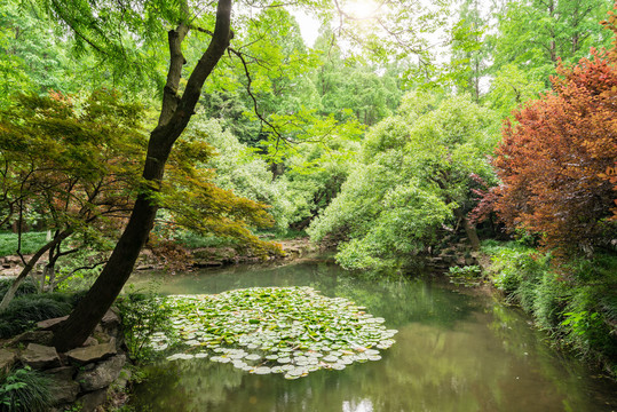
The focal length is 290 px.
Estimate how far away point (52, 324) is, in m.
2.745
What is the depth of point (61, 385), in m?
2.277
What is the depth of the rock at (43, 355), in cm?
229.7
